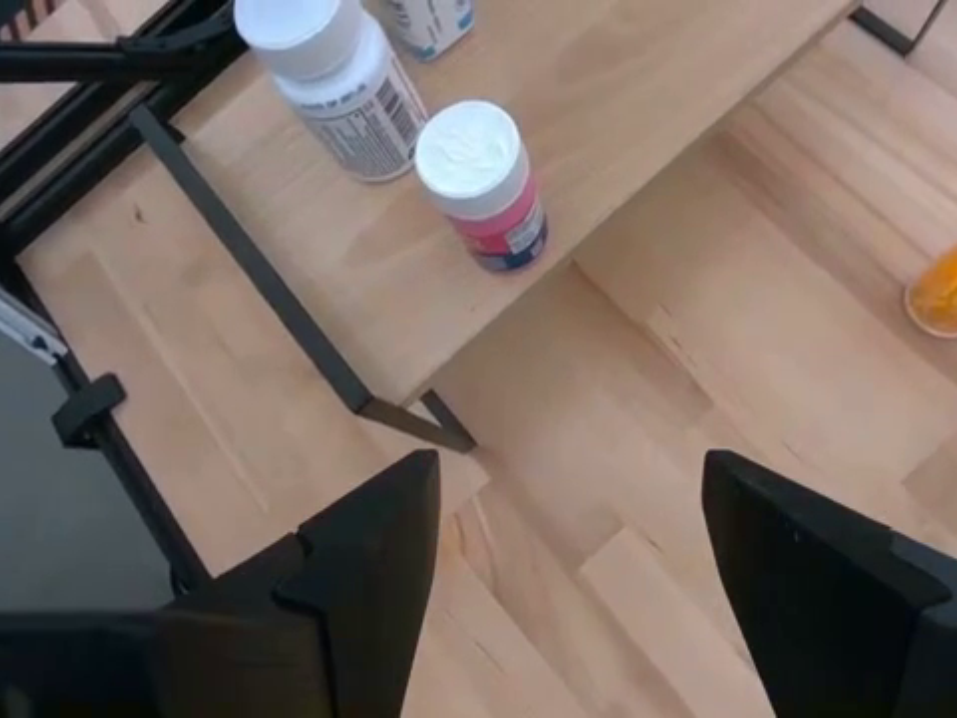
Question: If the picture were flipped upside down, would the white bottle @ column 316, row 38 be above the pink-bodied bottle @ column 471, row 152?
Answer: No

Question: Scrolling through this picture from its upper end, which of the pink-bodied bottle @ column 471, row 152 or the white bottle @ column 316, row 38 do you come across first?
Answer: The white bottle

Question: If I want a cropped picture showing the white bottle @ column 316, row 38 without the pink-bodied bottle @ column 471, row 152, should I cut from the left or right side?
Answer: Right

